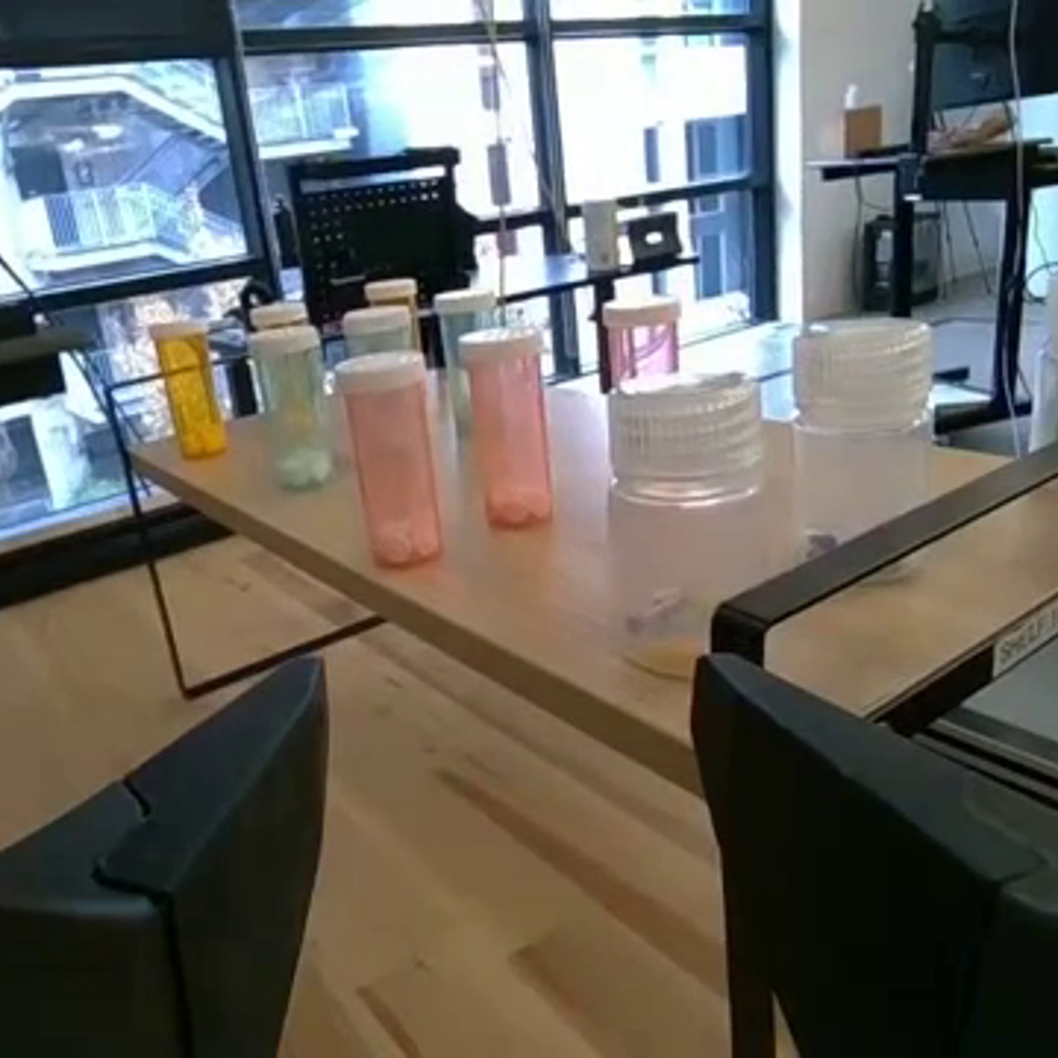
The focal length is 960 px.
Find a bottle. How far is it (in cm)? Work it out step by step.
Pixel: (498, 351)
Edges: (501, 329), (514, 526)
Apparent span = sqrt((514 - 501)^2 + (526 - 329)^2) = 197 px
Real span: about 6.3 cm
Distance = focal length * real span / apparent span = 960 * 6.3 / 197 = 30.7 cm
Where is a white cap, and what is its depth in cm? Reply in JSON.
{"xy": [380, 371], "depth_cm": 27.5}
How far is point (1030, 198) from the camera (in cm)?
296.4
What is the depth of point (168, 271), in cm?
365.8
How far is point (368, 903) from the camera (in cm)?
36.7
